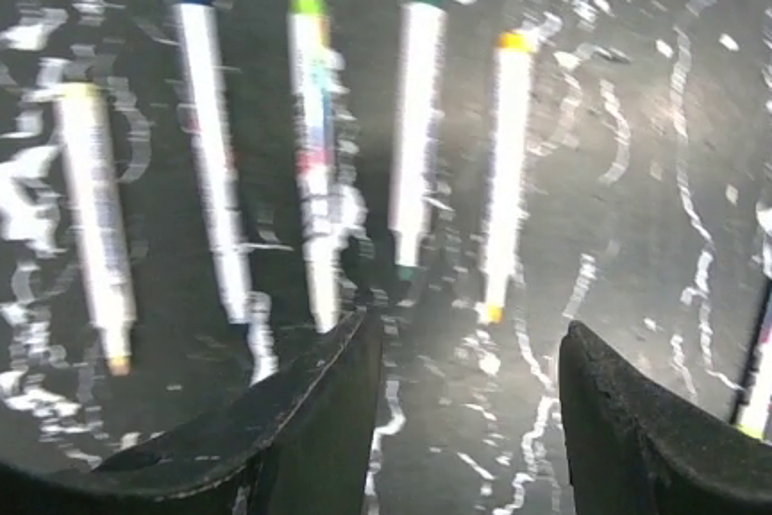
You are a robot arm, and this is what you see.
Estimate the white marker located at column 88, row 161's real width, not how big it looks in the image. Around 1.8 centimeters, I'd say.
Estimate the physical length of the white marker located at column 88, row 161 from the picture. I'd say 11.4 centimeters.
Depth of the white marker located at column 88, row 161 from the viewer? Looks like 26.7 centimeters.
